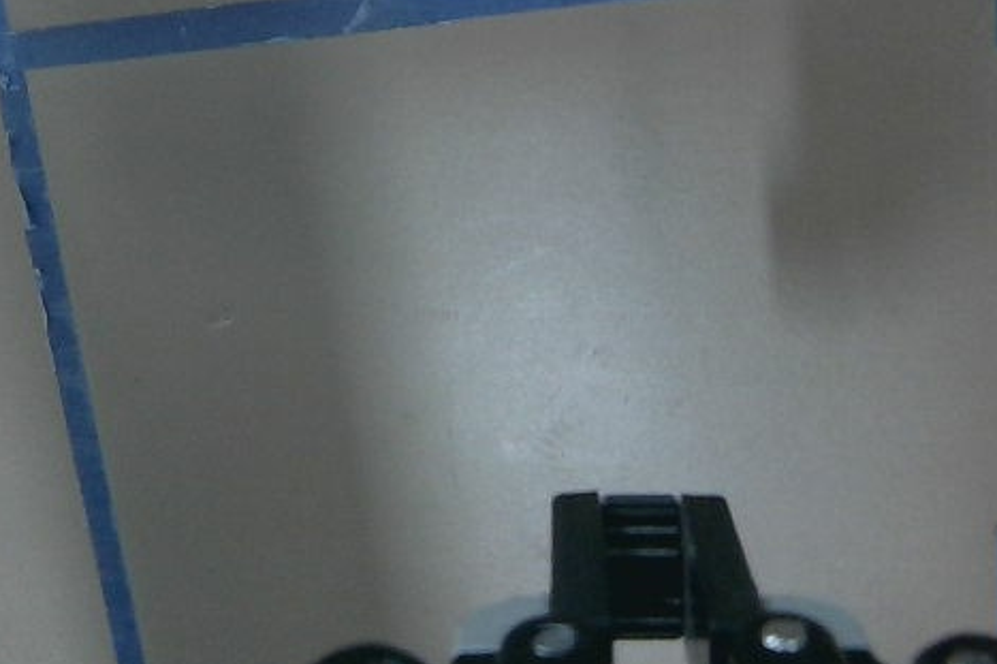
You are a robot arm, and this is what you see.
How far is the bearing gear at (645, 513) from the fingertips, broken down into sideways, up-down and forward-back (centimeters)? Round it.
right 0 cm / up 1 cm / back 1 cm
